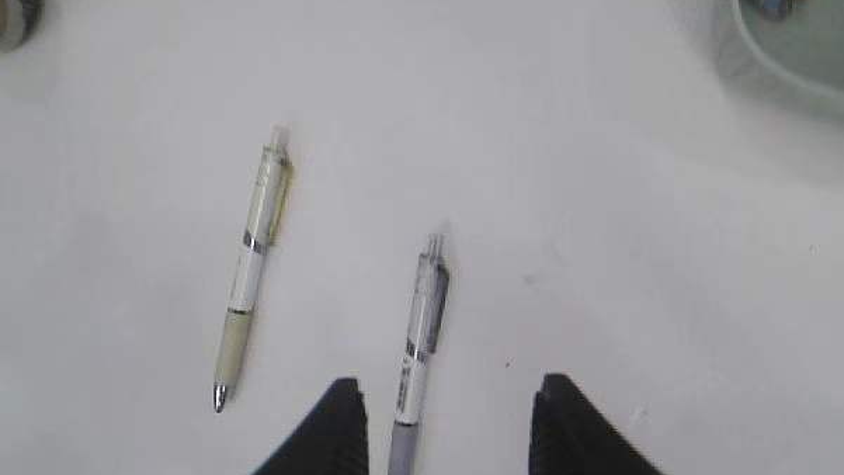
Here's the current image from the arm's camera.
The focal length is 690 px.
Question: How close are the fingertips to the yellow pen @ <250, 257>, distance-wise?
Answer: Around 24.7 cm

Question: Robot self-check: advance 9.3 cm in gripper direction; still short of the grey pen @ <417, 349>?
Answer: Yep

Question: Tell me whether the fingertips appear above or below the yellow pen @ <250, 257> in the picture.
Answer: Below

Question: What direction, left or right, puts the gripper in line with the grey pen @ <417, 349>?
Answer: Left

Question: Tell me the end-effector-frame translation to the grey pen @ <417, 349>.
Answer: 1.1 cm to the left; 10.8 cm down; 18.4 cm forward

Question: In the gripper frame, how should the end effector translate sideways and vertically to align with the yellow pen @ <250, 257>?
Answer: 9.4 cm to the left; 7.3 cm down

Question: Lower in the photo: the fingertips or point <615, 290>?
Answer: The fingertips

